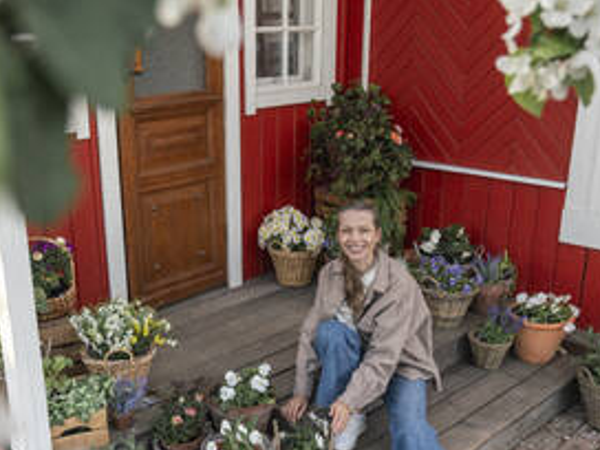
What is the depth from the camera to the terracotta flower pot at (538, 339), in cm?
373.6
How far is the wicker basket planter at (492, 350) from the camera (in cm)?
370.8
